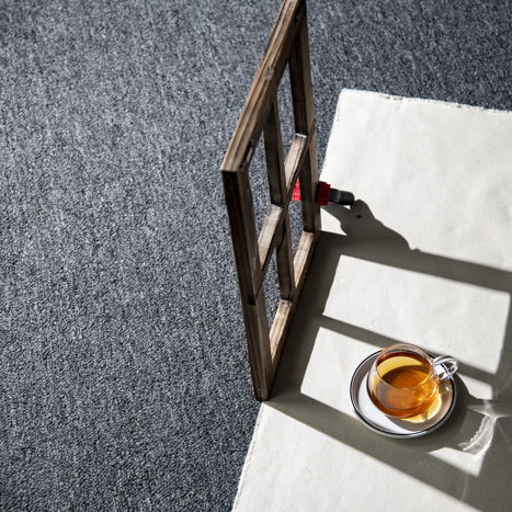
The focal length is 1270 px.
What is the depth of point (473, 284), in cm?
176.6
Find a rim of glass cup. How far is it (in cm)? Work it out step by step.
Position in the image: (413, 351)
Edge pixels: (374, 362), (434, 367)
Apparent size = sqrt((434 - 374)^2 + (367 - 362)^2) = 60 px
Real size ≈ 7.7 cm
Distance = focal length * real size / apparent size = 1270 * 7.7 / 60 = 163.0 cm
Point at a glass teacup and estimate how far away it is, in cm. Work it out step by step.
Position in the image: (407, 379)
Edge pixels: (370, 395), (456, 360)
Apparent size = sqrt((456 - 370)^2 + (395 - 360)^2) = 93 px
Real size ≈ 11.9 cm
Distance = focal length * real size / apparent size = 1270 * 11.9 / 93 = 162.5 cm
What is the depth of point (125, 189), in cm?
206.5
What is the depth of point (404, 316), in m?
1.737
